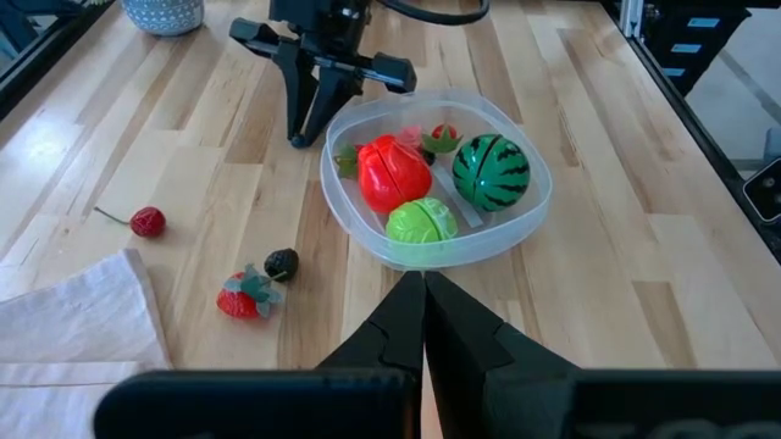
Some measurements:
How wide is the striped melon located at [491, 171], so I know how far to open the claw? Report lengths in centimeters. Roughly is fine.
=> I'd say 6 centimeters.
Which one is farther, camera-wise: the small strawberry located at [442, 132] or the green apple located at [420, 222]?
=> The small strawberry is the farther one.
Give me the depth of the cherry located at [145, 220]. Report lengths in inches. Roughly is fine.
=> About 12 inches.
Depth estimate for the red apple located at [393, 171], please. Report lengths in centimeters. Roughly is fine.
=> I'd estimate 31 centimeters.
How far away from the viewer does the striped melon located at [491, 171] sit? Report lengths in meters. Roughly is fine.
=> 0.30 meters from the camera.
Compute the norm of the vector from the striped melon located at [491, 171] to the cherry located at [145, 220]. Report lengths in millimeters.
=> About 276 millimeters.
